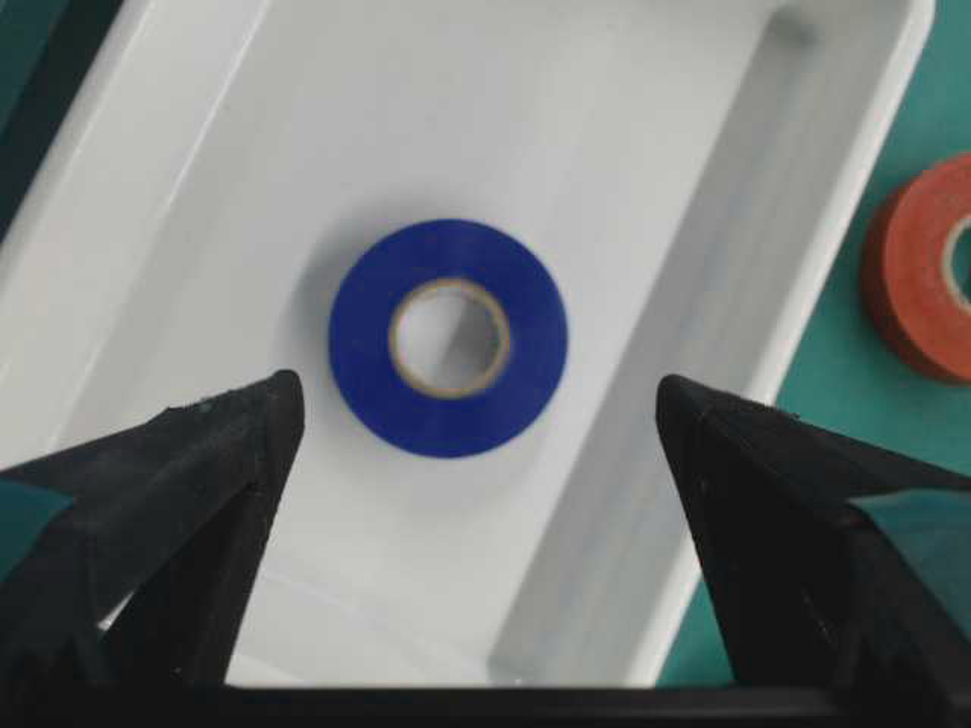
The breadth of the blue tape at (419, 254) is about 7 cm.
